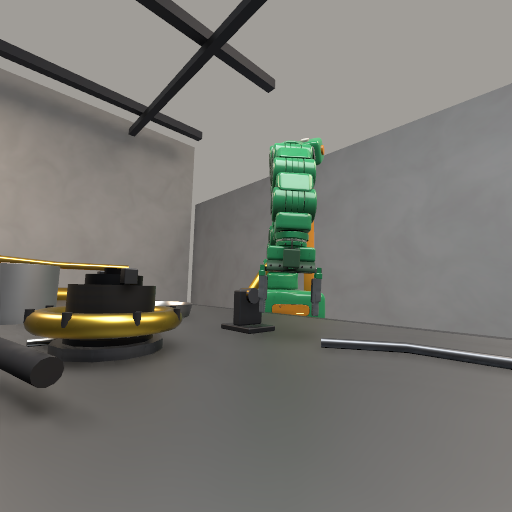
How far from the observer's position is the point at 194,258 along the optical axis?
439.3 cm

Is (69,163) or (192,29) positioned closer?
(192,29)

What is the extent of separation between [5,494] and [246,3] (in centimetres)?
263.6

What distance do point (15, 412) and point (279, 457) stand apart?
196mm

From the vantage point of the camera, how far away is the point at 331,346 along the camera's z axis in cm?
45.2

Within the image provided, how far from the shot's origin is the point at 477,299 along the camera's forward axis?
5.877 feet

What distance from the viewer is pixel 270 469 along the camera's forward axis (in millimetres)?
147

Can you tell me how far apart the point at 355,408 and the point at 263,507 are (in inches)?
5.13

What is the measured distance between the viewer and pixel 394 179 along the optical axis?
2.246m

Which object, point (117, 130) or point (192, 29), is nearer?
point (192, 29)

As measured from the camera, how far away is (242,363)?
353mm

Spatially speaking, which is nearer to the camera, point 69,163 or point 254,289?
point 254,289

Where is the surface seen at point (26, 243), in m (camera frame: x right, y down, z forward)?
(-2.435, -0.133, 2.965)

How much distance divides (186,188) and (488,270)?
378.9 cm

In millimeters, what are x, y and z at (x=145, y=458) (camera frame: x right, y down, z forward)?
(-61, 112, 154)

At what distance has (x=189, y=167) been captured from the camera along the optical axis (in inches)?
172.97

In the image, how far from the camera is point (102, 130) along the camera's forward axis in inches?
140.07

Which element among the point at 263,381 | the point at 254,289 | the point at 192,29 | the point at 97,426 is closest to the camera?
the point at 97,426

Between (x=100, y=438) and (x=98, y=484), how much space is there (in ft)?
0.149

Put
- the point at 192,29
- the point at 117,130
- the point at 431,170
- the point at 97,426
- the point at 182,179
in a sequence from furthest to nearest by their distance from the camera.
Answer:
the point at 182,179
the point at 117,130
the point at 192,29
the point at 431,170
the point at 97,426

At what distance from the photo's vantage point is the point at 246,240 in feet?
11.530

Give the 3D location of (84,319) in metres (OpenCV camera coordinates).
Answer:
(-0.199, 0.074, 0.325)

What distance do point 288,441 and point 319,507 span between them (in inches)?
2.10
